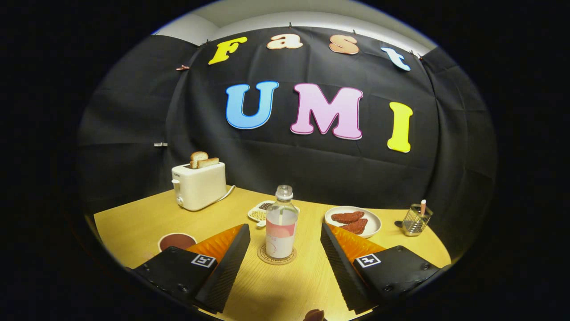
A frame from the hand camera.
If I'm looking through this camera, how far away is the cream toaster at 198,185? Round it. Looks like 42 cm.
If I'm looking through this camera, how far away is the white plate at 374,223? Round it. Looks like 39 cm.
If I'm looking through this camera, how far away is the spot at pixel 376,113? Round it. Looks like 57 cm.
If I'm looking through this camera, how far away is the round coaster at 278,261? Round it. Looks like 22 cm.
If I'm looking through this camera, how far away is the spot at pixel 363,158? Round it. Looks like 62 cm.
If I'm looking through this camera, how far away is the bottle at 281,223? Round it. Looks like 21 cm.
